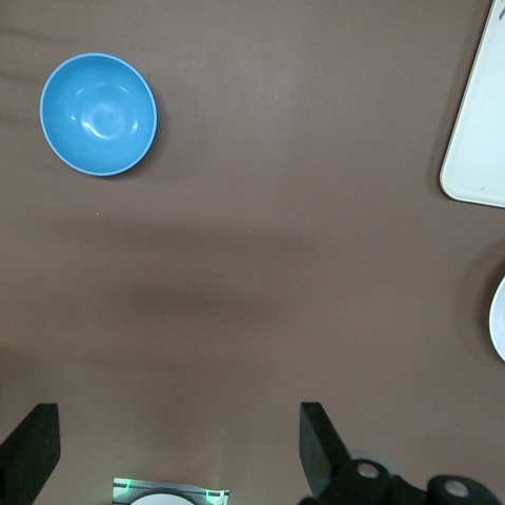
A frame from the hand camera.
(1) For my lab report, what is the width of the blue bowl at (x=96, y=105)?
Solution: It measures about 5.2 in.
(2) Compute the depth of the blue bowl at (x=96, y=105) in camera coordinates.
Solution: It's roughly 19.5 in from the lens.
